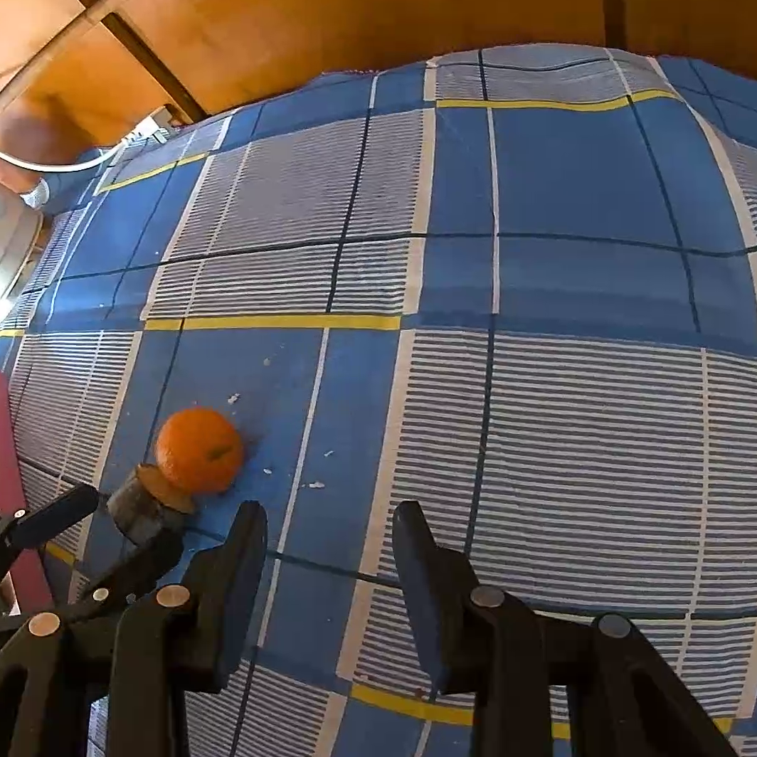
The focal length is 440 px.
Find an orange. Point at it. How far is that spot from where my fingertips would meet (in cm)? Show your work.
Where the fingertips would meet: at (332, 515), depth ≈ 12.9 cm
Orange: at (197, 443), depth ≈ 17.7 cm
Forward = object depth - fingertip depth = 17.7 - 12.9 = 4.8 cm
Right of the fingertips ≈ -5.6 cm
Down from the fingertips ≈ -1.6 cm
Total distance = sqrt(forward^2 + right^2 + down^2) = sqrt(4.8^2 + (-5.6)^2 + (-1.6)^2) = 7.5 cm
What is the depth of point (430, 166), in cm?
21.0
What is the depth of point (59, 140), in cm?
38.3
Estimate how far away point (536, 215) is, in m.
0.177
